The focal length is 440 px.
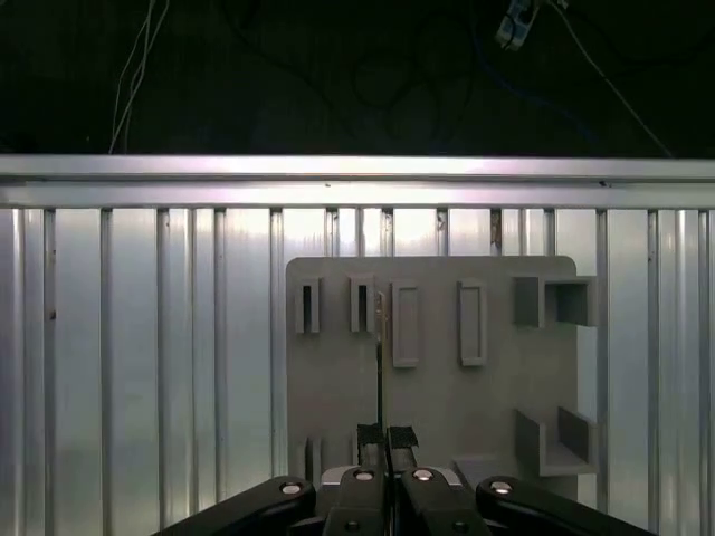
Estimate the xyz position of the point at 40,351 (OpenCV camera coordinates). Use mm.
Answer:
(-222, 54, 308)

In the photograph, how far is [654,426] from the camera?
0.327 metres

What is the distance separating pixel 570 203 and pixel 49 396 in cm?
39.9

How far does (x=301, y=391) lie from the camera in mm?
309

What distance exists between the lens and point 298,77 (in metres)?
1.144

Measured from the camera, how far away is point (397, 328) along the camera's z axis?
0.987ft

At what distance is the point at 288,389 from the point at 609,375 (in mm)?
235

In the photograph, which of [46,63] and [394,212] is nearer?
[394,212]

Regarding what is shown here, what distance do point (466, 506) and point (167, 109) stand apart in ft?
4.096

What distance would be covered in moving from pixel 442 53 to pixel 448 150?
0.258 m

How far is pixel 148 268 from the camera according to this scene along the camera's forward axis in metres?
0.312

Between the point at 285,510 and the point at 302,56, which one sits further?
the point at 302,56

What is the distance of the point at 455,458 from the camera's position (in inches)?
12.26

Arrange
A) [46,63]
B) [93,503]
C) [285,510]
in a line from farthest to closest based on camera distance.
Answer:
[46,63]
[93,503]
[285,510]

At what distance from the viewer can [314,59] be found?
1.146m

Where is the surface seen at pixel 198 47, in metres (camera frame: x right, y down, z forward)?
(-0.408, -0.589, 1.137)

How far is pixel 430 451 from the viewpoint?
0.312 m

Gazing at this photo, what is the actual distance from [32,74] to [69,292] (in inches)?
45.63

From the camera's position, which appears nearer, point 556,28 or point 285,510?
point 285,510

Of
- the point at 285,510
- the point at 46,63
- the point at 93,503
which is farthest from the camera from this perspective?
the point at 46,63

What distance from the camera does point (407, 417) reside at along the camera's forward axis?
0.310m

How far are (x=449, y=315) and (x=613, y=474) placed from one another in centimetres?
17.4

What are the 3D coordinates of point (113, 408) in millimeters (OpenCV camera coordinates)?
(-171, 94, 310)
